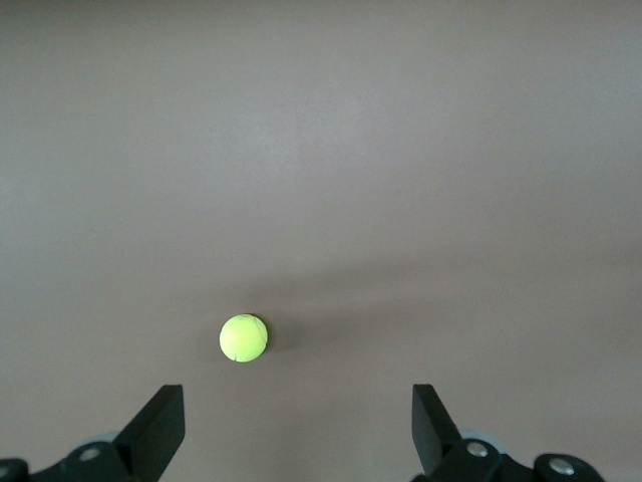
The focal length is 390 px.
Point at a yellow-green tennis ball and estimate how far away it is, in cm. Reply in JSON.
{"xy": [244, 333], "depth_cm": 53.5}
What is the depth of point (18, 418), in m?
0.598
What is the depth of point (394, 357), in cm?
59.7
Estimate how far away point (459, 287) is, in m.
0.585
